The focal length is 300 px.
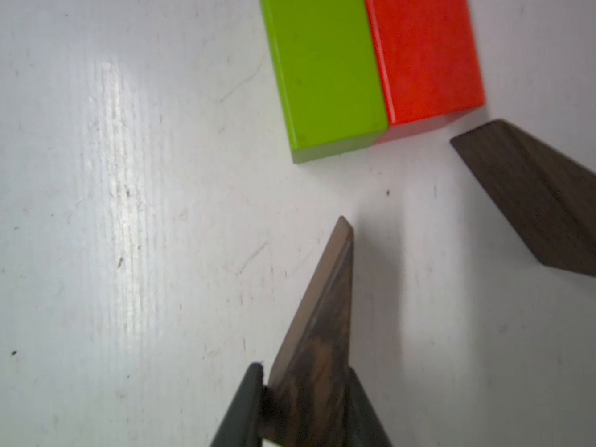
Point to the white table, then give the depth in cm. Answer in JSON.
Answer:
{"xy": [114, 155], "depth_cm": 11.5}

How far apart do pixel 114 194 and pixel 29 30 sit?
0.067 metres

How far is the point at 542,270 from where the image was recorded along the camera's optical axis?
4.81 inches

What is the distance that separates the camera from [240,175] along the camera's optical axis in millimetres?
117

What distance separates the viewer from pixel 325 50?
0.088 meters

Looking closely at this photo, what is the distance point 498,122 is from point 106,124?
13.9 centimetres

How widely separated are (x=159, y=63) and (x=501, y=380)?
179mm

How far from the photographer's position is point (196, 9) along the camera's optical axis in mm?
113

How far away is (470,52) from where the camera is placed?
3.52 inches

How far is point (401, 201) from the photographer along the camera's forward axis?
0.390 feet

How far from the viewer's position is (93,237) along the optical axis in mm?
116

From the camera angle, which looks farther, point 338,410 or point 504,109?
point 504,109

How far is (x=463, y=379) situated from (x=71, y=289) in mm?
159

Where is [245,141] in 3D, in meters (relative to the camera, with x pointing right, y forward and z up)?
(-0.021, 0.116, 0.030)

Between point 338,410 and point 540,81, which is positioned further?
point 540,81

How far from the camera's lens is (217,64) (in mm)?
114

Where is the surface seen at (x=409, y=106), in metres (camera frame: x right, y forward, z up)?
(0.033, 0.089, 0.033)
